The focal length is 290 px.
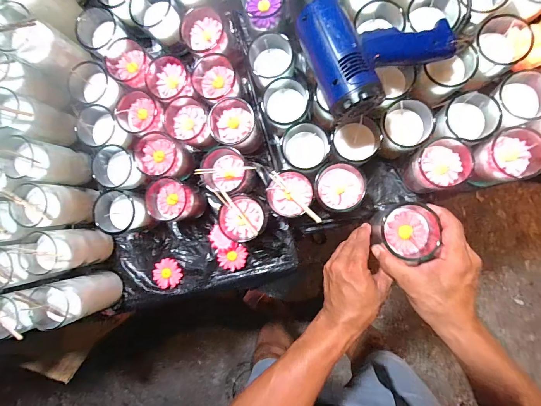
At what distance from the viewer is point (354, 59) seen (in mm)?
361

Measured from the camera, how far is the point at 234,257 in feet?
1.693

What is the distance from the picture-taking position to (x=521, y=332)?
108.2 centimetres

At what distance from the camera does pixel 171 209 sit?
471 mm

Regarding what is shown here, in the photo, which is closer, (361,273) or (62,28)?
(361,273)

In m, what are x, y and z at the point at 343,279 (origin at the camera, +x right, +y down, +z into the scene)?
(0.093, 0.098, 0.374)

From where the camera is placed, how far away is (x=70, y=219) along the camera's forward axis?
495mm

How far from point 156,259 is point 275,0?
484 mm

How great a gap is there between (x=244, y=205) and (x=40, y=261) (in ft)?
1.090

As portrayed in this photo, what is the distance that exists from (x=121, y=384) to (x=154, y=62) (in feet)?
4.526

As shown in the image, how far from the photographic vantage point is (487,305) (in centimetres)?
111.8

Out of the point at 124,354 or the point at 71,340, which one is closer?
the point at 71,340

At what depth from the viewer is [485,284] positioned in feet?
3.696

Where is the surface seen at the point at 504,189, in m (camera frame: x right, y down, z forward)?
(0.885, -0.052, 1.104)

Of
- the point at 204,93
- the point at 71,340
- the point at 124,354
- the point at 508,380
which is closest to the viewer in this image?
the point at 508,380

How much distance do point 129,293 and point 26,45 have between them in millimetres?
439

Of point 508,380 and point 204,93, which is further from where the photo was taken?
point 204,93

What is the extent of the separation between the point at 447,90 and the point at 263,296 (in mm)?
950

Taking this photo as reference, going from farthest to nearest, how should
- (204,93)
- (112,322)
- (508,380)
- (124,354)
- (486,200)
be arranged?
(124,354) → (486,200) → (112,322) → (204,93) → (508,380)

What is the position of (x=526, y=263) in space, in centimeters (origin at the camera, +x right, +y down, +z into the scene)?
(96.0, 22.8, 109.8)

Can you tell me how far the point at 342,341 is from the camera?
1.207ft

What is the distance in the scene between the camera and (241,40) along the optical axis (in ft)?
1.732

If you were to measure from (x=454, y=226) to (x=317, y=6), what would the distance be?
0.319 metres
